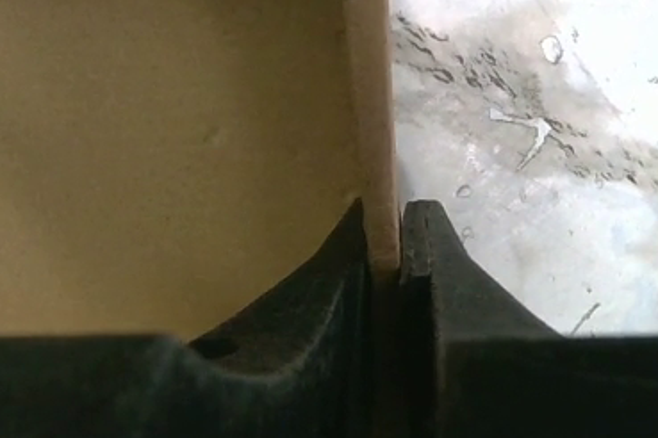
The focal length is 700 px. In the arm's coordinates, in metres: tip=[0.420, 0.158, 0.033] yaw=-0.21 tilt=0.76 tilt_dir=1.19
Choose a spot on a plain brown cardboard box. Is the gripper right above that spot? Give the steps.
Plain brown cardboard box: at (77, 130)
Spot straight below the gripper: (387, 194)
Offset right in the picture: about -0.066 m
Offset up in the picture: about 0.017 m
Picture right, in the arm's axes = (cos(yaw), sin(yaw)) = (cos(-0.21), sin(-0.21)) = (0.978, -0.208)
Picture up, in the arm's axes = (-sin(yaw), cos(yaw)) = (0.208, 0.978)
Move = offset right * picture right + offset up * picture up = -0.066 * (0.978, -0.208) + 0.017 * (0.208, 0.978) = (-0.061, 0.030) m
Goal = tip + move = (0.420, 0.158) + (-0.061, 0.030) = (0.359, 0.188) m
Distance to move = sqrt((-0.061)^2 + 0.030^2) = 0.068 m
Lined up (within 0.02 m)? 0.068 >= 0.02, so no
